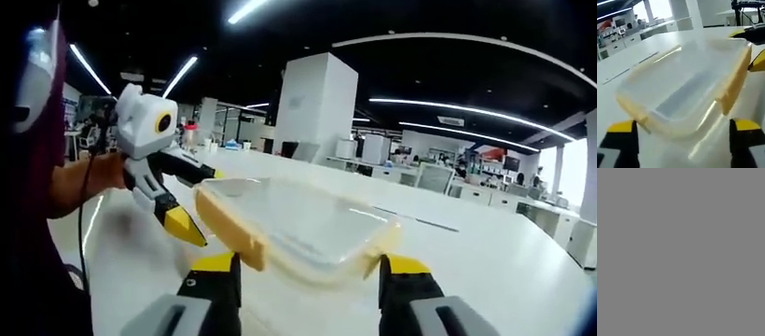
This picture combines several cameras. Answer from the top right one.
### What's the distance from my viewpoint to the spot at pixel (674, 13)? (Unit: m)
Approx. 4.20 m

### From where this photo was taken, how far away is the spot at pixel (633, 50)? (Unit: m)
Approx. 0.79 m

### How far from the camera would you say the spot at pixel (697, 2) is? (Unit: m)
Approx. 4.45 m

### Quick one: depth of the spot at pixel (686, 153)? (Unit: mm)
Approx. 138 mm

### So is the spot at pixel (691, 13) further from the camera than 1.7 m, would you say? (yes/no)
Yes

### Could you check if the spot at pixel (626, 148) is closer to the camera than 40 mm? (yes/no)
No

